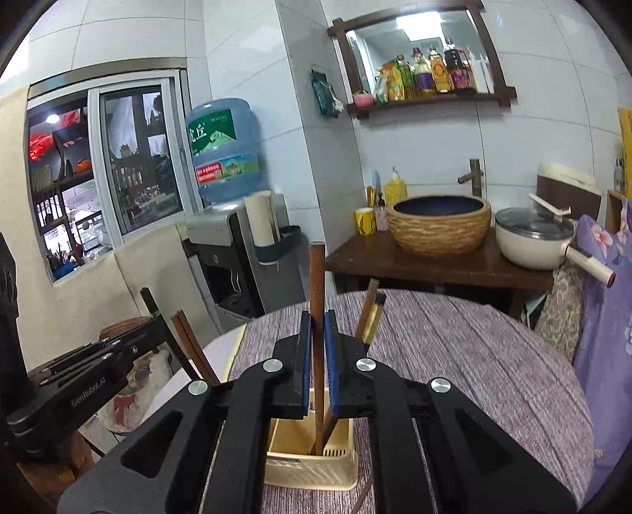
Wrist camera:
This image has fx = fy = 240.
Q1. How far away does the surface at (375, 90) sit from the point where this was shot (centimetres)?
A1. The depth is 84 centimetres.

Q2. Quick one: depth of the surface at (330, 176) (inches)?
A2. The depth is 36 inches.

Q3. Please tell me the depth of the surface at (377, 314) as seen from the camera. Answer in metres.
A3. 0.18 metres from the camera.

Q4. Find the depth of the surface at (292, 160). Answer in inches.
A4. It's roughly 33 inches from the lens.

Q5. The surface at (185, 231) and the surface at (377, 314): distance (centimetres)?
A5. Roughly 97 centimetres in a straight line.

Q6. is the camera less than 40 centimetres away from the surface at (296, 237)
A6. no

